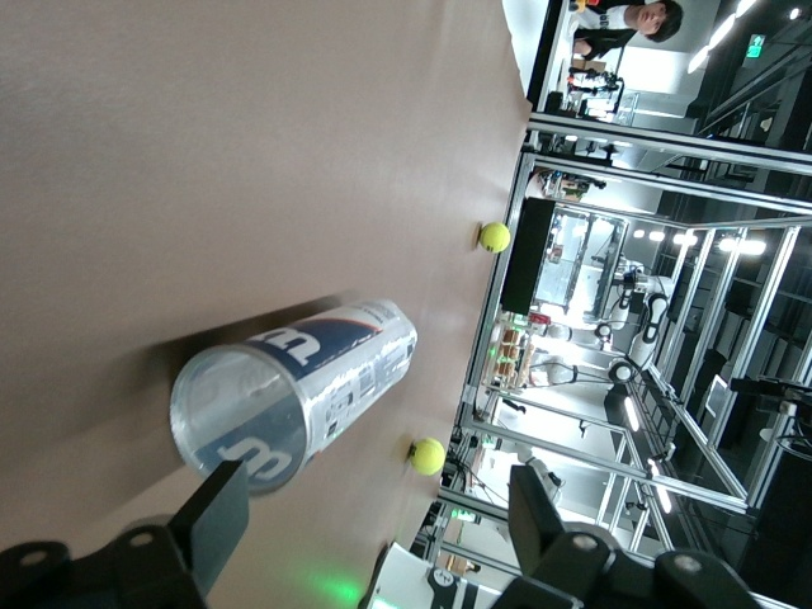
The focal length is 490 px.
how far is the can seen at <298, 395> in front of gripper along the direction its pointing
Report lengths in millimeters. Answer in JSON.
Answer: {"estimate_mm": 68}
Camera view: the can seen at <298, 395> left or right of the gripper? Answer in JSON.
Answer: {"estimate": "left"}
